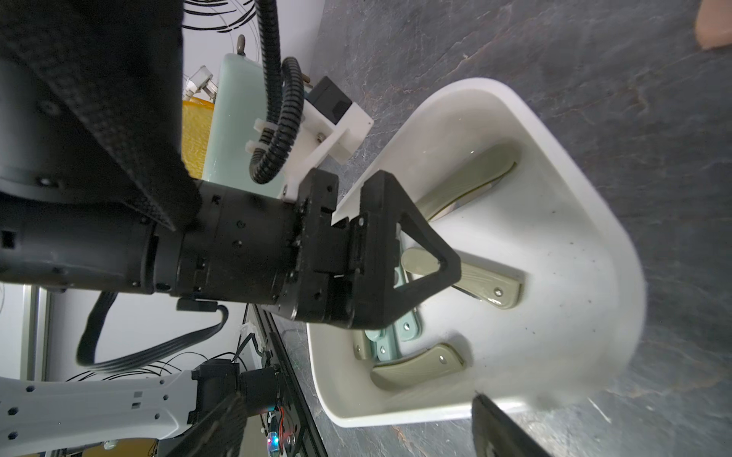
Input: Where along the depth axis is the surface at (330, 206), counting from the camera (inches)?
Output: 4.6 inches
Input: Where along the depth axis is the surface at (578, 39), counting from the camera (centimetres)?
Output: 16.0 centimetres
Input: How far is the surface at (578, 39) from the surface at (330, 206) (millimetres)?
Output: 186 millimetres
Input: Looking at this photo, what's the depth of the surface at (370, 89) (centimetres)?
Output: 34.6 centimetres
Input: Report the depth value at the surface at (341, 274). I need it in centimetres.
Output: 11.3 centimetres
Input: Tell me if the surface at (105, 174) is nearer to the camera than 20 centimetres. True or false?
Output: True
